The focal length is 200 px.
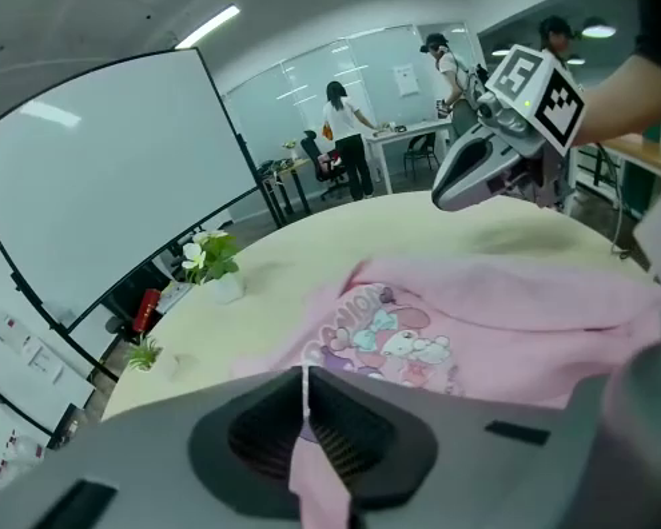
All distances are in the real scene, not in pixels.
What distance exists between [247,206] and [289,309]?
4073 mm

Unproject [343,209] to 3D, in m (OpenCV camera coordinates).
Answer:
(0.043, -0.173, 0.619)

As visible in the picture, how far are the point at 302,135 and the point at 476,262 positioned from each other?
353.9cm

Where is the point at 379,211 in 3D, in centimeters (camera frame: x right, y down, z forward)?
(13.3, -14.0, 53.1)

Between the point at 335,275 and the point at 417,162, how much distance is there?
3.25 meters

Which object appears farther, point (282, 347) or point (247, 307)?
point (247, 307)

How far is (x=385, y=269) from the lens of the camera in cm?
33.0

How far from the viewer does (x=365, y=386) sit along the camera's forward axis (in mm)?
81

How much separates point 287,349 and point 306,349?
29 mm

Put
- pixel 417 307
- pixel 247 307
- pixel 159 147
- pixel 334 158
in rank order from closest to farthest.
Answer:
pixel 417 307
pixel 247 307
pixel 159 147
pixel 334 158

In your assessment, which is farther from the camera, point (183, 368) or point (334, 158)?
point (334, 158)

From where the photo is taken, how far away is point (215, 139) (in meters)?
0.83

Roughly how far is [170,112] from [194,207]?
476mm

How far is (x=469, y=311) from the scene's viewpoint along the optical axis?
0.740 ft

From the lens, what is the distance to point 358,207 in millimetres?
593

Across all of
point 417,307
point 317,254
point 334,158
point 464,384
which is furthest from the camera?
point 334,158

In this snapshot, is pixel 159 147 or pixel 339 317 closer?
pixel 339 317

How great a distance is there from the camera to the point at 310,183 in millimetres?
3403

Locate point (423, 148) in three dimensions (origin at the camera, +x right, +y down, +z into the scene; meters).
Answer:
(1.327, -1.587, 2.512)

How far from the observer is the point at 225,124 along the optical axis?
0.85 meters

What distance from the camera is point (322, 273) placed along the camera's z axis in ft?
1.26

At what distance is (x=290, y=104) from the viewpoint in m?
2.73

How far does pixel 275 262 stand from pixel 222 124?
0.93 meters
